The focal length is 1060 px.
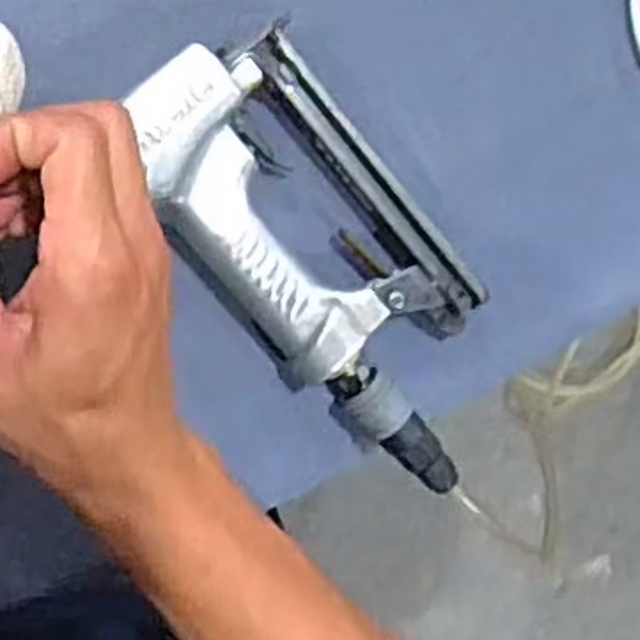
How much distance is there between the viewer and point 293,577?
0.361m

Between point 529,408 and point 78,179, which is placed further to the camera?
point 529,408

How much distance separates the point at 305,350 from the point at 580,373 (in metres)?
0.899

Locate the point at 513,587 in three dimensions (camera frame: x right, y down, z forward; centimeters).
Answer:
(23.4, 32.3, 134.7)

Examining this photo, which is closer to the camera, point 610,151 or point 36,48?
point 36,48

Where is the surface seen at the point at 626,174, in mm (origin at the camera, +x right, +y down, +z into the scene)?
(169, -81, 587)

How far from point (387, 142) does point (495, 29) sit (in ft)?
0.276

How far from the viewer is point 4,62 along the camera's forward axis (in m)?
0.336

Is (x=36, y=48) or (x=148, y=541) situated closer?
(x=148, y=541)

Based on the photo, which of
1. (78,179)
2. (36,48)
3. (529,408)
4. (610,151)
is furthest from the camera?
(529,408)

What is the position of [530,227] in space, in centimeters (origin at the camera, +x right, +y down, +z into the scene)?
(11.5, -5.1, 58.5)

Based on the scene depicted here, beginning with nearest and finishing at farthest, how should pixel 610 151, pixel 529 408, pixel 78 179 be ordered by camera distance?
pixel 78 179 → pixel 610 151 → pixel 529 408

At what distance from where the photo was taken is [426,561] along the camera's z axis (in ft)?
4.377

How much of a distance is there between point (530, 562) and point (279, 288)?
36.59 inches

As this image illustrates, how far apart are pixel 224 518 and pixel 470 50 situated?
31.0 cm

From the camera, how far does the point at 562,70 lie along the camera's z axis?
57.0cm

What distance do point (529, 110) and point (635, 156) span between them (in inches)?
2.56

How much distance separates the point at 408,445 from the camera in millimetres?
540

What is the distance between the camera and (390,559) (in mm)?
1327

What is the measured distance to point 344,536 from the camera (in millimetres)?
1314

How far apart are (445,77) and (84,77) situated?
191mm

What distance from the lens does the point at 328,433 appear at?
1.835 feet

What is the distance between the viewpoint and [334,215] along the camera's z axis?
541mm
